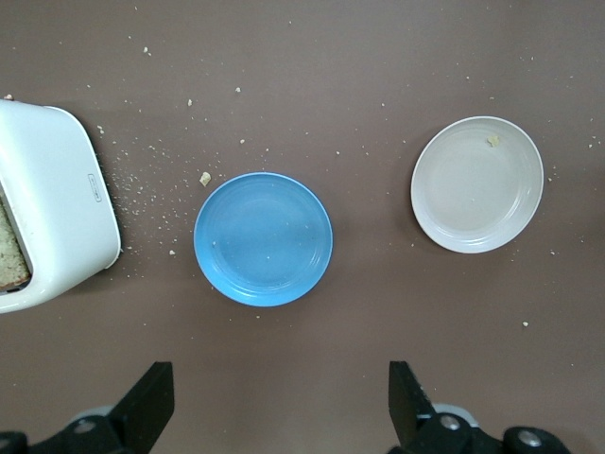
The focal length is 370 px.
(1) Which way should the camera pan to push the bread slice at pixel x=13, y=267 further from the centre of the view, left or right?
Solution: Right.
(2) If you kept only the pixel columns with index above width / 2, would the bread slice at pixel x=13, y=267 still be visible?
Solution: No.
